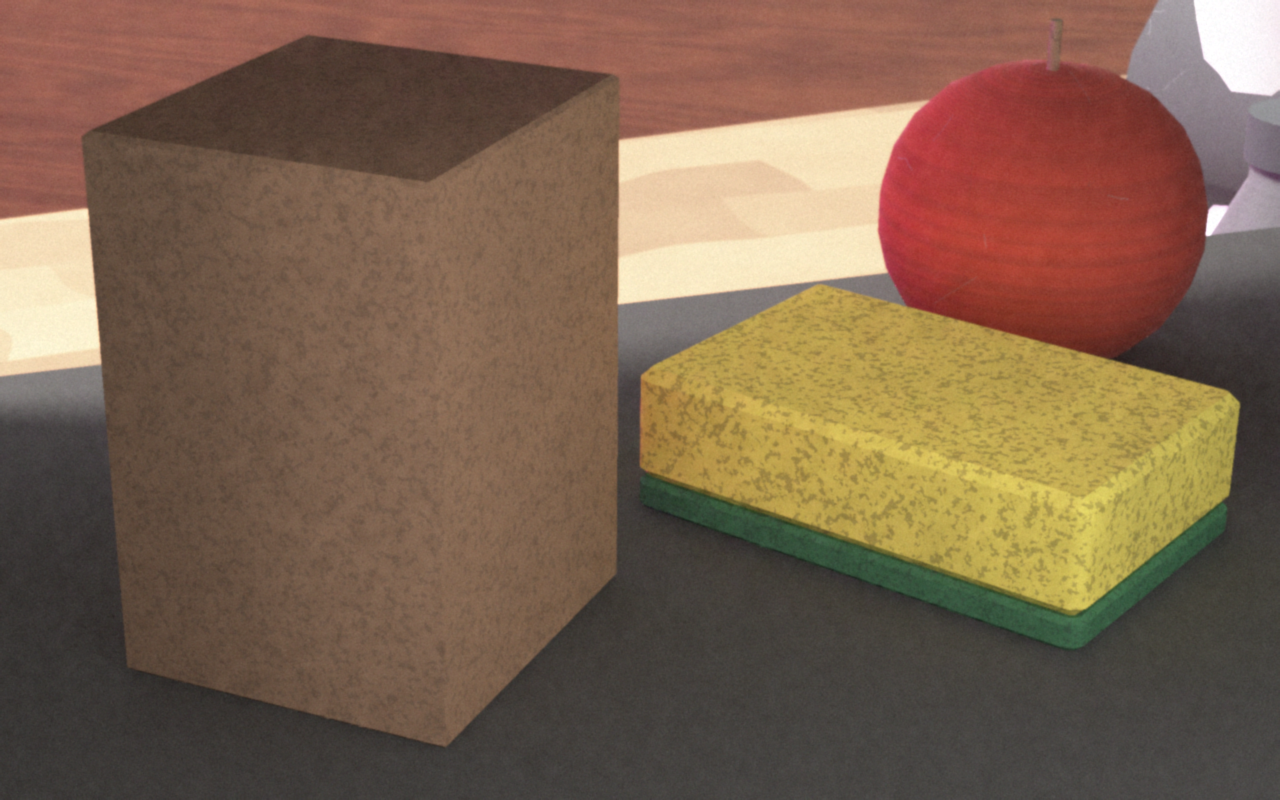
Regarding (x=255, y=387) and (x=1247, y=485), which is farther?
(x=1247, y=485)

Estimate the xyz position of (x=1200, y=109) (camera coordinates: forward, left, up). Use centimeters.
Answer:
(78.0, -18.4, 9.5)

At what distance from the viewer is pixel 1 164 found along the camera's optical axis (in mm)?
3645

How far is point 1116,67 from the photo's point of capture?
3.126m

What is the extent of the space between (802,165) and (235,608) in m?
0.851

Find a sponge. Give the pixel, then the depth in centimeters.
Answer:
(941, 459), 39.0 centimeters

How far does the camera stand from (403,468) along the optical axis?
34.0 cm

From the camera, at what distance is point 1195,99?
78.1 centimetres

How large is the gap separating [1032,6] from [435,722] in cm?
288.0

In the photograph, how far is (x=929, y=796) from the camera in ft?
1.134

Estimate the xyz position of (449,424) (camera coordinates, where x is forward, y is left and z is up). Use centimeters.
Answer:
(33.8, 2.7, -0.3)

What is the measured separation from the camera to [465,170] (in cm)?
32.9

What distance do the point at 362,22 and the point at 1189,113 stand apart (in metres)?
2.710

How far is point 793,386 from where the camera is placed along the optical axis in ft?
1.364

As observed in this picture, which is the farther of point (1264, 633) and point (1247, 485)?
point (1247, 485)

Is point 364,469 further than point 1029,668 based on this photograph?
No

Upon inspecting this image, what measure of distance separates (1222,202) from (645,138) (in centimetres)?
48.0

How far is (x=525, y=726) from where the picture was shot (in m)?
0.362
